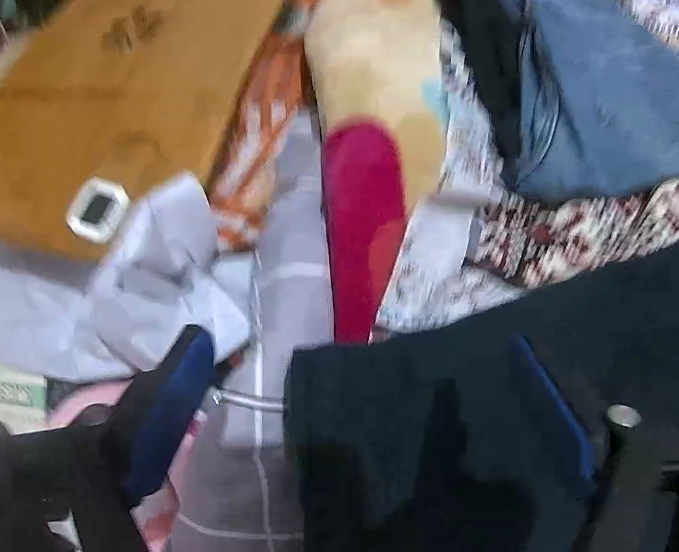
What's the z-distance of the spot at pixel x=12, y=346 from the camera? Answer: roughly 306 mm
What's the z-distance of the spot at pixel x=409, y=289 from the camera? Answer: roughly 233 mm
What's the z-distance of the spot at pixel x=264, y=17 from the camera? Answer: roughly 372 mm
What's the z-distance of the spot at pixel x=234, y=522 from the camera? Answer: roughly 186 mm
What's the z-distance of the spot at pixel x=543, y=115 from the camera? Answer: roughly 278 mm
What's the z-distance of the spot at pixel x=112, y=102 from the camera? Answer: roughly 312 mm
